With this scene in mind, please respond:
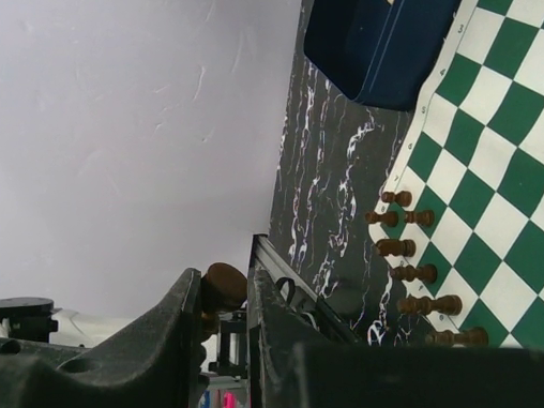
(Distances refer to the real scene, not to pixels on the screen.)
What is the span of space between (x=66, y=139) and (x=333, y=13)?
45.6cm

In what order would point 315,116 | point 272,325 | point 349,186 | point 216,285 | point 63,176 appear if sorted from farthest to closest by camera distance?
point 63,176
point 315,116
point 349,186
point 216,285
point 272,325

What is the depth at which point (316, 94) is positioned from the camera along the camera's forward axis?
2.230 feet

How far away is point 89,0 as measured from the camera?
27.63 inches

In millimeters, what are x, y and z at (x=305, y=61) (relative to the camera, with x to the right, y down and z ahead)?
(51, -219, 727)

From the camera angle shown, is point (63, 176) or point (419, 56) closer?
point (419, 56)

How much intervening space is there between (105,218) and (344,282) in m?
0.443

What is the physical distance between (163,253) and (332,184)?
37.3 centimetres

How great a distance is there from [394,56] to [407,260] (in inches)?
7.49

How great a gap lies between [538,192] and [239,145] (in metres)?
0.568

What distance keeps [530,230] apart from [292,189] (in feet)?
1.466

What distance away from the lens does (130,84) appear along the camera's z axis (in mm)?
748

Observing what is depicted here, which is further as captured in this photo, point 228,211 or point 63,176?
point 228,211

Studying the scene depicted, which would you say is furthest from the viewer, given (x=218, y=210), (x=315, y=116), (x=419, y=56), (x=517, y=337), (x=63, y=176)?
(x=218, y=210)

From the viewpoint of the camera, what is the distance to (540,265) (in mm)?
316

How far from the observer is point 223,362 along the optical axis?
0.523 metres

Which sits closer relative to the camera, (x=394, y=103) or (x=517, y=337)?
(x=517, y=337)

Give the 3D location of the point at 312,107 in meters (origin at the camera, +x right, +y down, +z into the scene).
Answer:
(0.058, -0.141, 0.693)

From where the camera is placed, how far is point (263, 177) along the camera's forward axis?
0.857 meters

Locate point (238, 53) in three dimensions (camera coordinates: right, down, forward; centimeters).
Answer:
(-5.8, -25.3, 78.8)

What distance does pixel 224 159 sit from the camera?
827 millimetres

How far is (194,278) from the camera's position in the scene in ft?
0.425

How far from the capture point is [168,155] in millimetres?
796
